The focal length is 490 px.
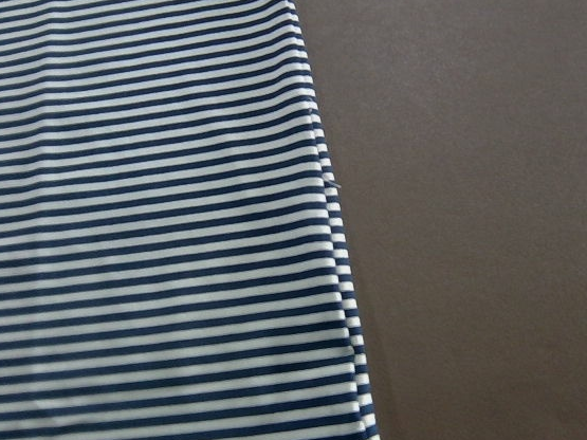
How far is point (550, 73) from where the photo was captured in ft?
0.64

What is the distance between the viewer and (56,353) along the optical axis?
18.2cm

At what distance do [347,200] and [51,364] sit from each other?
0.411ft

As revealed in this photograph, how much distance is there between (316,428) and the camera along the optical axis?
0.530 ft

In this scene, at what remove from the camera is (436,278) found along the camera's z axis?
0.18 meters

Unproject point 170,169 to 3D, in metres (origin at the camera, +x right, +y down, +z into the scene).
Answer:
(-0.050, -0.020, 0.201)

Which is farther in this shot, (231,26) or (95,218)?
(231,26)

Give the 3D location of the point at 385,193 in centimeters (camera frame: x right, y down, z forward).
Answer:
(3.6, -1.0, 18.9)

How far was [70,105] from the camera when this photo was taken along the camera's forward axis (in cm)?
21.5

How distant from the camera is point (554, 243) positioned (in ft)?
0.57

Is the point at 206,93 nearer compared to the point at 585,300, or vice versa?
the point at 585,300

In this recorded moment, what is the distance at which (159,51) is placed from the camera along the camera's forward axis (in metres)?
0.22

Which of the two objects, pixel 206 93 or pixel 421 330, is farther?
pixel 206 93

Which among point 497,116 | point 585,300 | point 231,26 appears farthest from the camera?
point 231,26

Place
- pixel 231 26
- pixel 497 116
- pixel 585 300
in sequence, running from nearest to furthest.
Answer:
pixel 585 300, pixel 497 116, pixel 231 26

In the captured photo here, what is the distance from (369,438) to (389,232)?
0.237ft

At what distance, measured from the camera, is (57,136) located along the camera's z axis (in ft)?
0.69

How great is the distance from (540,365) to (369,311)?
0.198ft

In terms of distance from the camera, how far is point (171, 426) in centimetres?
16.9

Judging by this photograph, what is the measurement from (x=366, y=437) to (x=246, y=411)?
1.61 inches

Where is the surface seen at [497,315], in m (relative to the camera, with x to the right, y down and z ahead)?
(0.072, 0.034, 0.170)

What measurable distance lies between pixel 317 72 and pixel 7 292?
15.2 cm

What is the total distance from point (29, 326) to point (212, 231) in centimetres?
7.7
